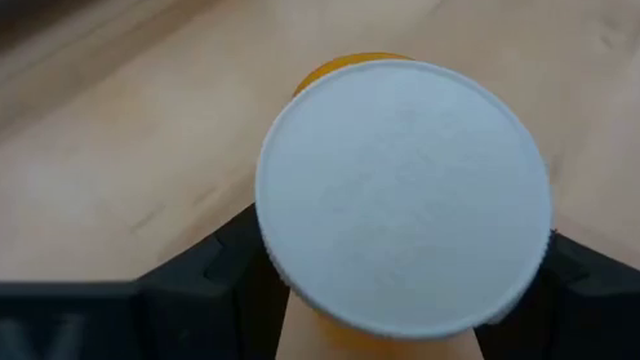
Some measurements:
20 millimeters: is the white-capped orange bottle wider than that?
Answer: Yes
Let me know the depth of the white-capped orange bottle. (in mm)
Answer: 59 millimeters
